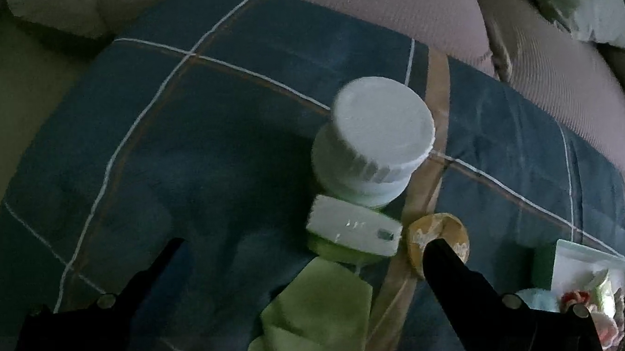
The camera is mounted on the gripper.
1. Going by the image alone, is the round yellow tin at 441,230 on the right or the left of the green cloth at 322,335?
right
2. Is the white-capped pill bottle too wide relative to a 10 centimeters gripper opening? (yes/no)
no
3. Is the round yellow tin at 441,230 supposed to come closer to the camera or go farther from the camera to get to the white-capped pill bottle?
closer
4. Within the camera frame, is the green cloth at 322,335 situated up or down from the white-capped pill bottle?
down
